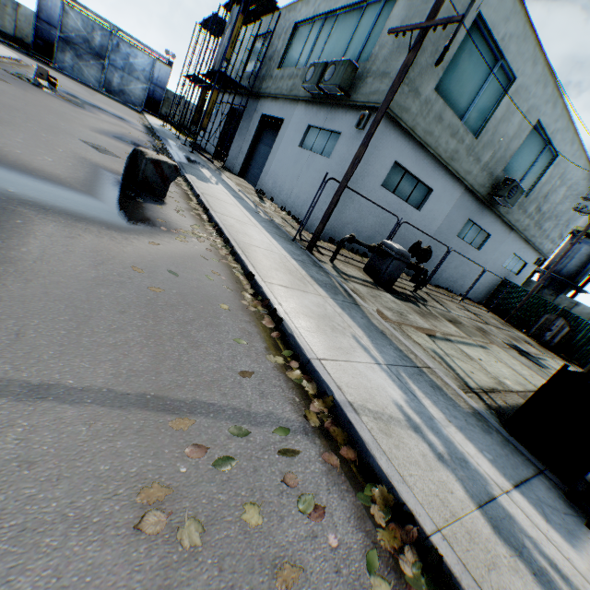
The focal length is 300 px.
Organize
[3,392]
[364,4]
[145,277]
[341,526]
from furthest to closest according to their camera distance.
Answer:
[364,4] → [145,277] → [341,526] → [3,392]

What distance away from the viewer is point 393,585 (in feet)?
6.28

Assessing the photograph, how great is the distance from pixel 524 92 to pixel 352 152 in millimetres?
8016

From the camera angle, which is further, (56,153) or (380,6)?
(380,6)

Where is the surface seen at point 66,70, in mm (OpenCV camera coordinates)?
(-23348, -22971, 30188)

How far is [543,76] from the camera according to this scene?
12117 millimetres

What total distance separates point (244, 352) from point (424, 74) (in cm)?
1140

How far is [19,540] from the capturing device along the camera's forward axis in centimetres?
133

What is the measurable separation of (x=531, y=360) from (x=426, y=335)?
694 centimetres

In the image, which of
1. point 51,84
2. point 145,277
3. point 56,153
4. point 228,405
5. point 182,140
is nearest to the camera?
point 228,405

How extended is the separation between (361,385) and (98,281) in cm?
320

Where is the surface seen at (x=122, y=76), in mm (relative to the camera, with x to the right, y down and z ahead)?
(-18860, -23789, 32188)

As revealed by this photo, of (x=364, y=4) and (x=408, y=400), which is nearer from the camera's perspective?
(x=408, y=400)

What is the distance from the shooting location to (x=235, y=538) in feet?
5.66

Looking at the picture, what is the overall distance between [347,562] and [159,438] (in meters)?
1.48

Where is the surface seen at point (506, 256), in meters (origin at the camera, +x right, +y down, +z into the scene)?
(13.63, -2.46, 19.00)

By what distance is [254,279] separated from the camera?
4957 millimetres

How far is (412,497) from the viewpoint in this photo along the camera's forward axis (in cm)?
237

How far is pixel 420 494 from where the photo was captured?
8.01 ft

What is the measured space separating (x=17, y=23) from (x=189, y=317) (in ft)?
140

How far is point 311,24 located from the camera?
50.6ft

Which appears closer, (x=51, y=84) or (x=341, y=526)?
(x=341, y=526)

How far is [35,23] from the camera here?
27641 millimetres
